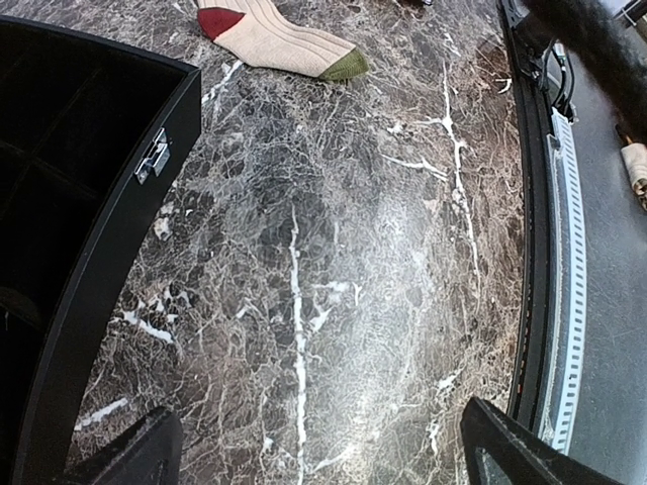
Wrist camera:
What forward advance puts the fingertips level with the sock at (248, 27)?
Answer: 283 mm
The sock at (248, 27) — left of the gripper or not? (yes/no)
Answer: Yes
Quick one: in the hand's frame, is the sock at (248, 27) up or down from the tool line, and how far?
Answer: 161 mm up
